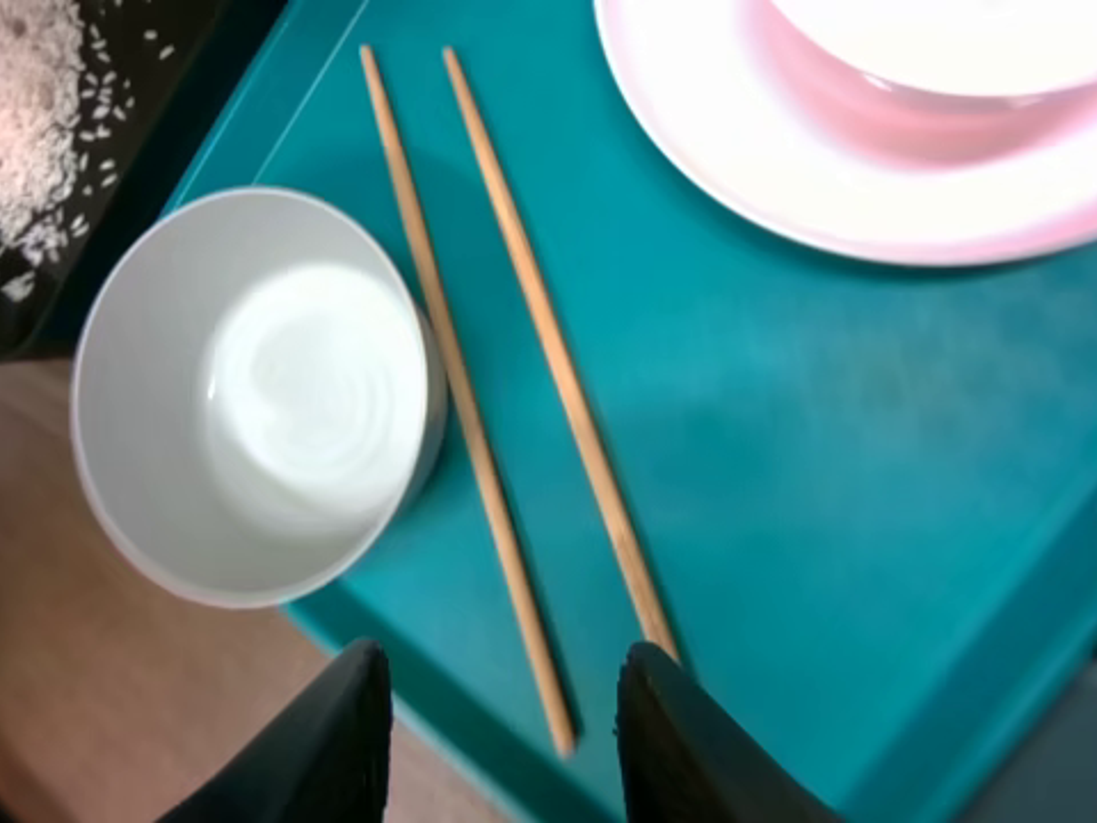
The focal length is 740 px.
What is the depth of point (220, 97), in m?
0.26
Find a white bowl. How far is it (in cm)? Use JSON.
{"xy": [261, 398], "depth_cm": 26.1}
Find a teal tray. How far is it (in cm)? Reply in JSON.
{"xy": [926, 446], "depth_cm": 20.4}
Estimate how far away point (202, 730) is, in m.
0.27
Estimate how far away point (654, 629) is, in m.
0.22
